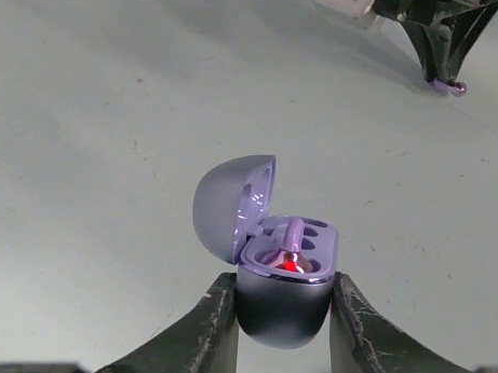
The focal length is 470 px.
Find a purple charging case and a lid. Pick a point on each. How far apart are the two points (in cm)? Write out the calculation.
Purple charging case: at (282, 298), depth ≈ 12.0 cm
Lid: at (231, 201), depth ≈ 12.3 cm
Difference across the image ≈ 2.9 cm
Depth difference = 12.3 − 12.0 = 0.3 cm
Straight-line distance = √(difference across the image² + depth difference²) = √(2.9² + 0.3²) = 2.9 cm
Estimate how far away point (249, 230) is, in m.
0.125
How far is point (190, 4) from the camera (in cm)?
41.0
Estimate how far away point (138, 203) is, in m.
0.352
